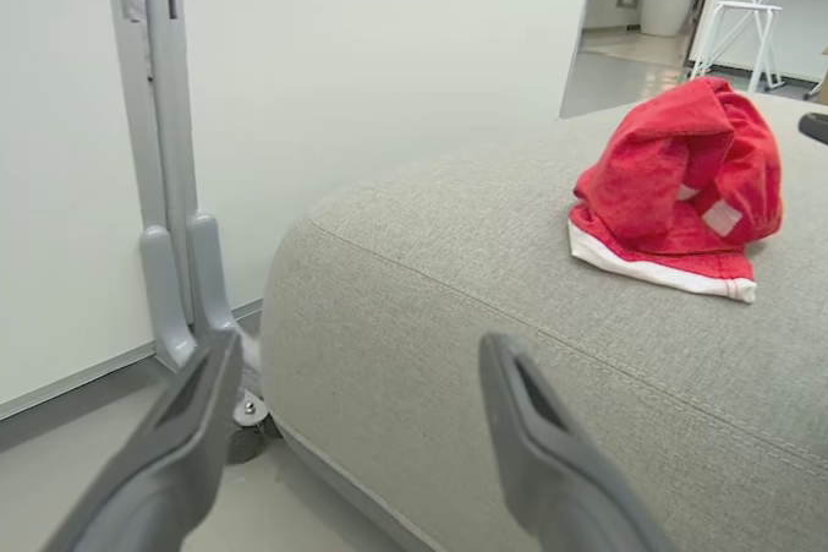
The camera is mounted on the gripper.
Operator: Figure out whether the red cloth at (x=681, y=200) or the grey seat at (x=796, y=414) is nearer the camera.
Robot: the grey seat
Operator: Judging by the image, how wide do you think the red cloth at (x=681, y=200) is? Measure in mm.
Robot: roughly 132 millimetres
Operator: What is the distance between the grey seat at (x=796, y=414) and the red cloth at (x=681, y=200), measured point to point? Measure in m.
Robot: roughly 0.176 metres
